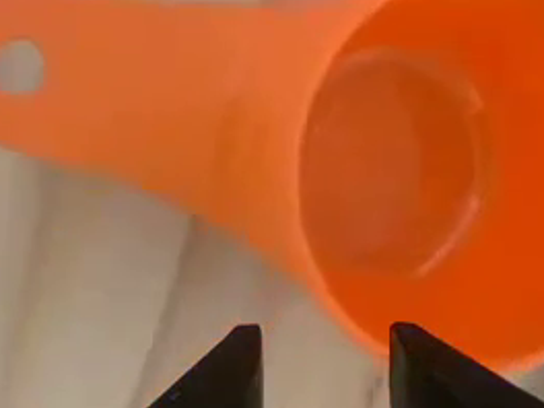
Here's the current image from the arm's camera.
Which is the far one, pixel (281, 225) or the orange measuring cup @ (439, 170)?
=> The orange measuring cup @ (439, 170) lies farther out.
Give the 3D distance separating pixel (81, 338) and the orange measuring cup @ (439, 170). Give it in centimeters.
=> Around 10.3 centimeters, point to point.
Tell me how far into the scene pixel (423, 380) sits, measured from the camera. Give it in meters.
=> 0.086 meters from the camera.
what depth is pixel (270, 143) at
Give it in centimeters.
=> Roughly 11.7 centimeters.
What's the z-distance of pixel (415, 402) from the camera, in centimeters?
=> Somewhere near 8.9 centimeters.
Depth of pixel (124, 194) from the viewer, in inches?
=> It's 6.6 inches away.
